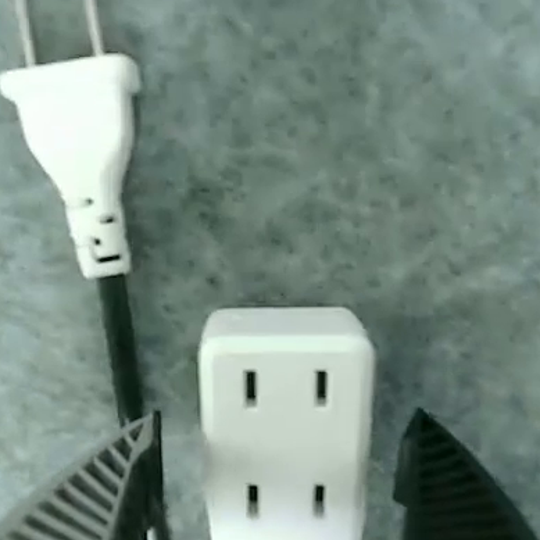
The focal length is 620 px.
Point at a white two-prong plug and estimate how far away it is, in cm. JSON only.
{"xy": [72, 103], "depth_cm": 11.3}
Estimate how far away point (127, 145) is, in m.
0.117
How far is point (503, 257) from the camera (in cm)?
12.4
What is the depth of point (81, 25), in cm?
12.3
